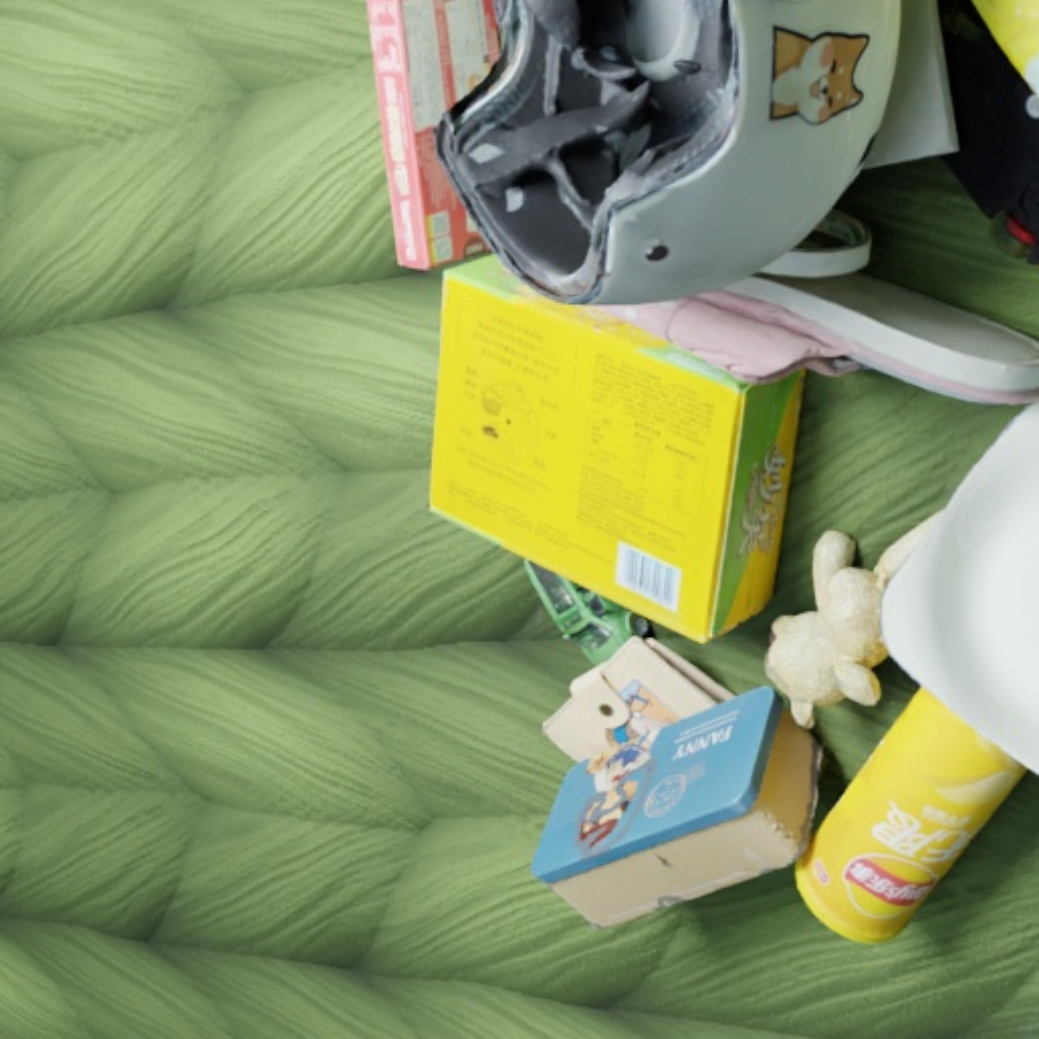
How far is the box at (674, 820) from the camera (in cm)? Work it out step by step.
Edge pixels: (534, 874), (819, 757)
Real span ~ 17.3 cm
Span in the image = sqrt((819 - 534)**2 + (874 - 757)**2) = 308 px
Focal length ~ 1850 px
Depth = focal length * real span / span in the image = 1850 * 17.3 / 308 = 103.9 cm
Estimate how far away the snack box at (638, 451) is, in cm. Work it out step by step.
Edge pixels: (434, 395), (784, 526)
Real span ~ 20.9 cm
Span in the image = sqrt((784 - 434)**2 + (526 - 395)**2) = 374 px
Depth = focal length * real span / span in the image = 1850 * 20.9 / 374 = 103.4 cm
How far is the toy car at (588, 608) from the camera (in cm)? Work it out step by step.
Edge pixels: (525, 570), (653, 633)
Real span ~ 8.5 cm
Span in the image = sqrt((653 - 525)**2 + (633 - 570)**2) = 143 px
Depth = focal length * real span / span in the image = 1850 * 8.5 / 143 = 110.0 cm
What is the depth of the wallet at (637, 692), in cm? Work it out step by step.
Edge pixels: (542, 732), (695, 665)
Real span ~ 9.8 cm
Span in the image = sqrt((695 - 542)**2 + (732 - 665)**2) = 167 px
Depth = focal length * real span / span in the image = 1850 * 9.8 / 167 = 108.6 cm
